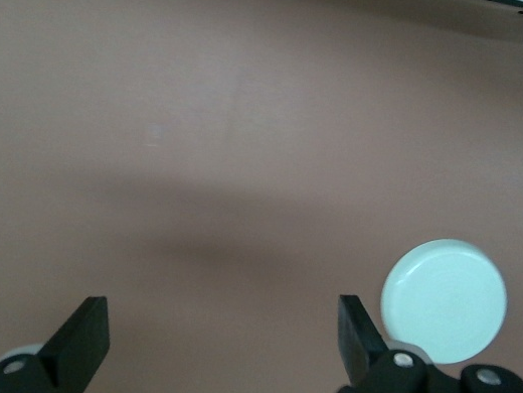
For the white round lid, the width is 17.8 centimetres.
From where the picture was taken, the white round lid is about 54.0 centimetres away.
